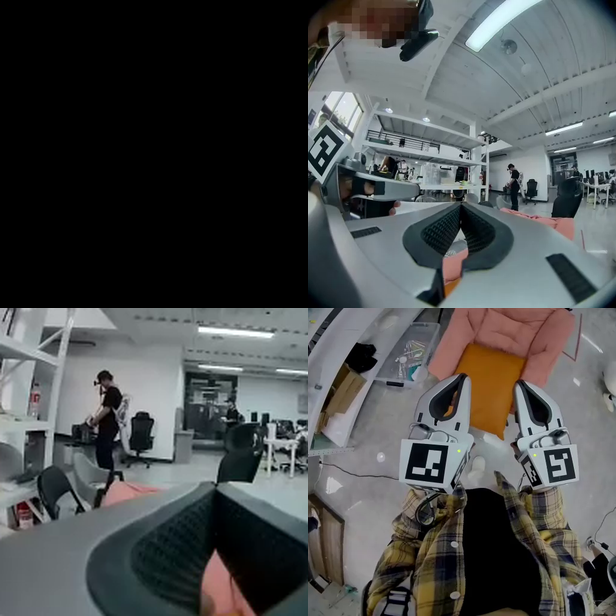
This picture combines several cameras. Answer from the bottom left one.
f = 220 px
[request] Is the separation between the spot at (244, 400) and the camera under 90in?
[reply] No
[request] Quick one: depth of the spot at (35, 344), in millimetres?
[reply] About 1672mm
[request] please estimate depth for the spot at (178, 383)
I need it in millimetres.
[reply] About 4768mm
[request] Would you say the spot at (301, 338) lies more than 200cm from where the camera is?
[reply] Yes
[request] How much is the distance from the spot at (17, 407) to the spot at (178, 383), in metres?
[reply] About 3.745m
